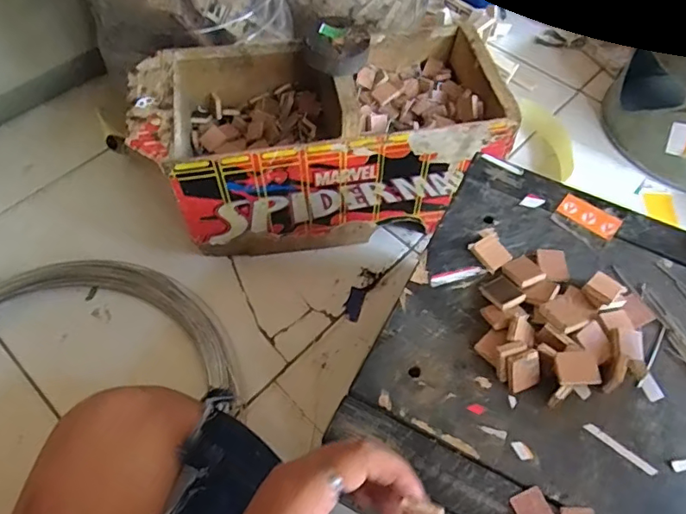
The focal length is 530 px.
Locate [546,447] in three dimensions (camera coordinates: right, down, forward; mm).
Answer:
(125, 117, 324)

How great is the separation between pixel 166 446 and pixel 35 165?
0.501 m

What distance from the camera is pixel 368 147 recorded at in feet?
1.678

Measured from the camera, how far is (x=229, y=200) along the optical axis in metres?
0.539

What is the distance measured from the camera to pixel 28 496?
36.3cm

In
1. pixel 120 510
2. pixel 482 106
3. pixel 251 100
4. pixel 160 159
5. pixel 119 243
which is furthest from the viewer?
pixel 119 243

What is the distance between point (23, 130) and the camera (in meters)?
0.737

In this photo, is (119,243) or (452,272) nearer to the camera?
(452,272)

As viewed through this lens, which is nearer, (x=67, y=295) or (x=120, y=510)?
(x=120, y=510)

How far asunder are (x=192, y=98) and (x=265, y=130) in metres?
0.106

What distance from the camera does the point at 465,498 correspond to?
0.307 meters

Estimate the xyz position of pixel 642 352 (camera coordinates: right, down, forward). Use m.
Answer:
(0.198, 0.063, 0.349)

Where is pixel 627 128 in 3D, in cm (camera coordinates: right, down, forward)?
(39.0, -17.5, 72.4)

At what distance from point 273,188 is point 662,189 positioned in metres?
0.526

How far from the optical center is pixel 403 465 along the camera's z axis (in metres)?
0.259

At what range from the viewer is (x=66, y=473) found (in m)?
0.355

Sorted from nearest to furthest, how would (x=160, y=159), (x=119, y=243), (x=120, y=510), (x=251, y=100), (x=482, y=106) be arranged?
(x=120, y=510) < (x=160, y=159) < (x=482, y=106) < (x=251, y=100) < (x=119, y=243)

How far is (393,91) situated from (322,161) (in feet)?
0.480

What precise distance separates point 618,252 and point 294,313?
0.335 meters

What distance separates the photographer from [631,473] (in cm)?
31.6

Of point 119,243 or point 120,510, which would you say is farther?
point 119,243

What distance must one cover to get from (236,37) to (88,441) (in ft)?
1.530

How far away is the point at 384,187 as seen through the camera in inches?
22.33
